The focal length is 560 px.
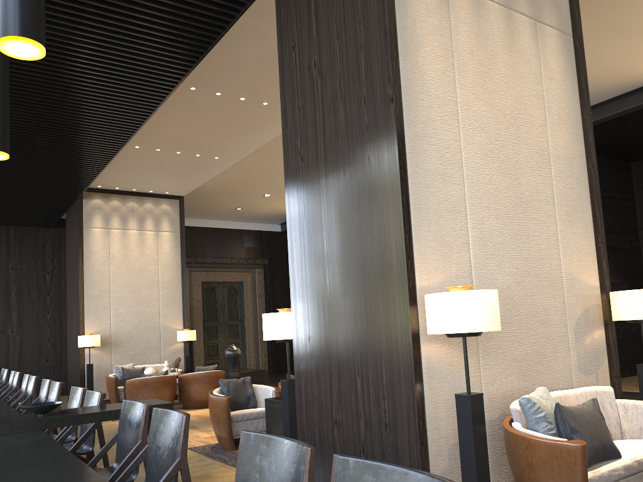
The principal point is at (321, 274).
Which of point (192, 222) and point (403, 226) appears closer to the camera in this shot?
point (403, 226)

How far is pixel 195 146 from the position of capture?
29.0 ft

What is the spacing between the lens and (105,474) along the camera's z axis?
3.07 metres

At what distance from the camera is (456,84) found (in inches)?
141

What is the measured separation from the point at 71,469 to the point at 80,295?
9.16 m

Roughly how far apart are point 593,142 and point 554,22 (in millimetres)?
977

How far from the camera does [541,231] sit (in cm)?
390

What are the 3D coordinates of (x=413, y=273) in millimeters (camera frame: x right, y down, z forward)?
(523, -3, 3160)

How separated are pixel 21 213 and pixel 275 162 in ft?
18.0

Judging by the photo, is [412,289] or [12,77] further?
[12,77]

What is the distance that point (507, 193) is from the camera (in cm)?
373

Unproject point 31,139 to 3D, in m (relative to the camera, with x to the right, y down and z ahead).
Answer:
(-3.90, -1.81, 7.49)

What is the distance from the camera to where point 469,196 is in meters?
3.51

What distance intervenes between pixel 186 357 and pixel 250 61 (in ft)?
22.1

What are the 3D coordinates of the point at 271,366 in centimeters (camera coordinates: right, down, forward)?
(-144, 267, 1598)

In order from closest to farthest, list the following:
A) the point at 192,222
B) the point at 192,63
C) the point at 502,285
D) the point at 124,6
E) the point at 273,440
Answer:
the point at 273,440, the point at 502,285, the point at 124,6, the point at 192,63, the point at 192,222

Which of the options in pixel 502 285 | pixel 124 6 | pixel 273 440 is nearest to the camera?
pixel 273 440

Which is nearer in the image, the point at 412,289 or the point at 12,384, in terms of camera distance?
the point at 412,289

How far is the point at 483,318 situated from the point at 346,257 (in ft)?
3.59

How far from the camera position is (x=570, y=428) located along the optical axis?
116 inches

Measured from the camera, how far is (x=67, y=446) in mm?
3939

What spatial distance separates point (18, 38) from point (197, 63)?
528 centimetres

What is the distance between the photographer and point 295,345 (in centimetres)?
406
